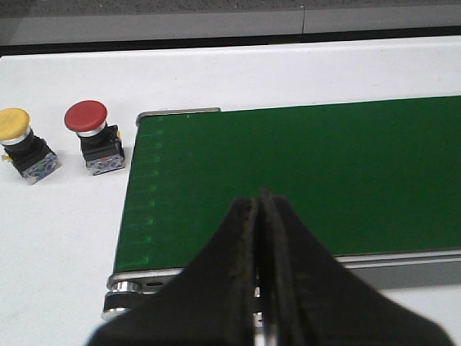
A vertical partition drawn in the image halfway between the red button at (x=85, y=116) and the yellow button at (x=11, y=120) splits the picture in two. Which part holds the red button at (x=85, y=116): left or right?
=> Right.
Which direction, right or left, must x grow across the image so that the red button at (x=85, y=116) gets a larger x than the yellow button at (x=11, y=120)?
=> Right.
